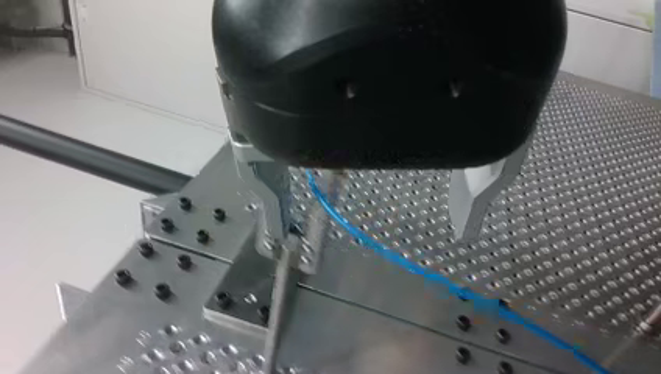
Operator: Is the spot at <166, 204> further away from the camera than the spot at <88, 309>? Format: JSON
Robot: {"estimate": true}
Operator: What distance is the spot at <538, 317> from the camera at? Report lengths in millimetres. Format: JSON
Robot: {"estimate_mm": 384}
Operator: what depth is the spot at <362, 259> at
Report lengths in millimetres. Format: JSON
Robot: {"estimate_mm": 397}
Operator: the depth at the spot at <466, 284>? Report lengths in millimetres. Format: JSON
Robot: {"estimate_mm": 399}
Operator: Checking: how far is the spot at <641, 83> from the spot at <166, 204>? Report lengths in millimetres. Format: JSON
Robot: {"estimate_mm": 1397}
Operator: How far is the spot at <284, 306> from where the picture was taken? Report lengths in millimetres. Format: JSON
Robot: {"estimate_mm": 341}
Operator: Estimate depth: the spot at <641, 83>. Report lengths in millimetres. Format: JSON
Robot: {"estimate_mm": 1332}
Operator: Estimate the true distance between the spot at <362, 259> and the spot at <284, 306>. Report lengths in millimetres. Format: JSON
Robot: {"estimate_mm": 86}
